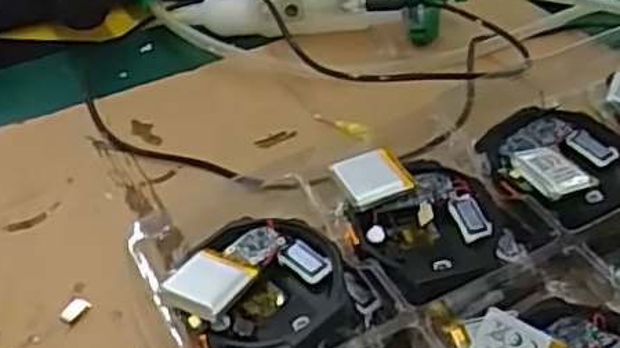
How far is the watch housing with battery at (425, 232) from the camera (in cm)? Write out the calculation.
Opposite edges: (358, 256), (477, 179)
Real size ≈ 4.7 cm
Size in the image = √((477 − 358)² + (256 − 179)²) = 142 px
Focal length ≈ 800 px
Depth = focal length × real size / size in the image = 800 × 4.7 / 142 = 26.5 cm
